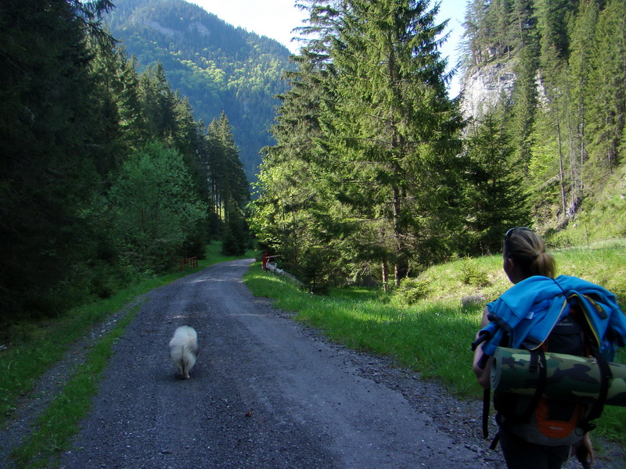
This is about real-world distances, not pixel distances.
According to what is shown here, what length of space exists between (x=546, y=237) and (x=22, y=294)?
106 feet

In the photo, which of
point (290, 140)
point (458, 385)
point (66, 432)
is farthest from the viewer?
point (290, 140)

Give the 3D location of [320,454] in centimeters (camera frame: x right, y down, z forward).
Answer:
(7, 219, 400)

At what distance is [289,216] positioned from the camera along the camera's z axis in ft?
83.3

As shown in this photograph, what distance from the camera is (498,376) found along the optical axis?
1793mm

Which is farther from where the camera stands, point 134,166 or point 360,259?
point 134,166

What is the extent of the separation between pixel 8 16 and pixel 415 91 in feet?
38.7

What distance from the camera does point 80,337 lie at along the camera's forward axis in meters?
9.74

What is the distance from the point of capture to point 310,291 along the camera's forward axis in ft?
60.0

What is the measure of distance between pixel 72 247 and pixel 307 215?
43.5 ft

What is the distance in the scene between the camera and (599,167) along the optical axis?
4501cm

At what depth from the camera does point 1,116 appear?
7.64m

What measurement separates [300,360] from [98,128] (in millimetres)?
12638

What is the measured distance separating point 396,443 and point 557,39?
75.0 meters

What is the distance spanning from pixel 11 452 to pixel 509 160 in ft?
69.4

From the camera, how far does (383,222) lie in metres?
15.5

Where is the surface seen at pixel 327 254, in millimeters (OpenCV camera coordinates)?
(585, 817, 16507)

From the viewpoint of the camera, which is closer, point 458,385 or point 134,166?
point 458,385

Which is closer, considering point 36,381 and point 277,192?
point 36,381

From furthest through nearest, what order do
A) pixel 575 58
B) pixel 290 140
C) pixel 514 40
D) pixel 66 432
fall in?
pixel 514 40 → pixel 575 58 → pixel 290 140 → pixel 66 432

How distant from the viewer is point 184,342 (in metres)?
6.51

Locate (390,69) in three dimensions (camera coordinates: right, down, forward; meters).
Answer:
(2.88, -6.12, 15.01)

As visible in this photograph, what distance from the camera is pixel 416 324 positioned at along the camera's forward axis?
8501 mm
